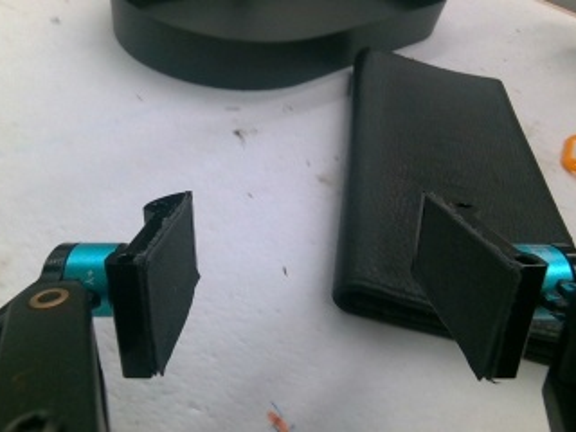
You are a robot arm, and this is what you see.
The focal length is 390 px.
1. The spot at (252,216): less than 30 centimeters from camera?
yep
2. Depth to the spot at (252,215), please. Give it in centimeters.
Estimated at 16.0 centimeters.
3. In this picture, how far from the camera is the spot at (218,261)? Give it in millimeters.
I'd estimate 140 millimeters.
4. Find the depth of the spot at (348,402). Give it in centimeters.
It's 11.6 centimeters away.
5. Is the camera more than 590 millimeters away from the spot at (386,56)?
nope
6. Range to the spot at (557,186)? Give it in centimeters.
22.2 centimeters.
